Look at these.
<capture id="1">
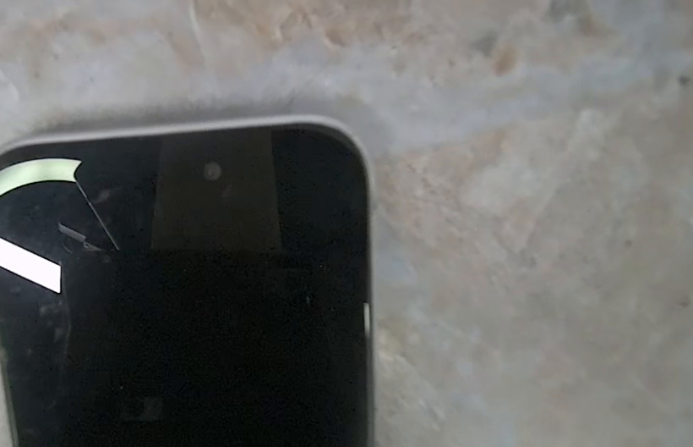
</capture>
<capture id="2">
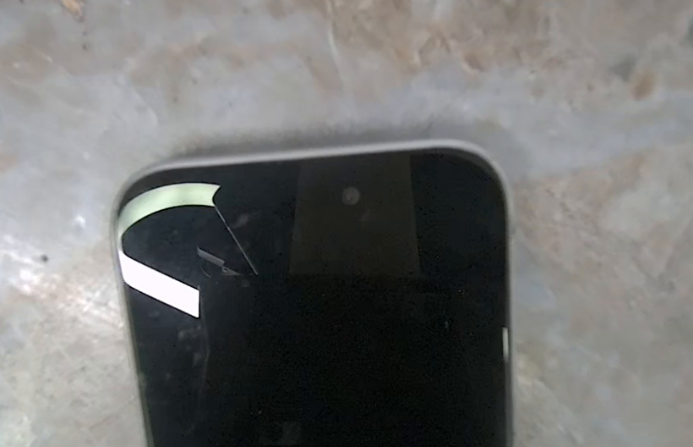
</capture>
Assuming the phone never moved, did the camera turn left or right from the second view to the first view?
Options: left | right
right

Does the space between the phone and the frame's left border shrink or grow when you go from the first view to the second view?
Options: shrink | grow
grow

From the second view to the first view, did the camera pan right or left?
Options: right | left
right

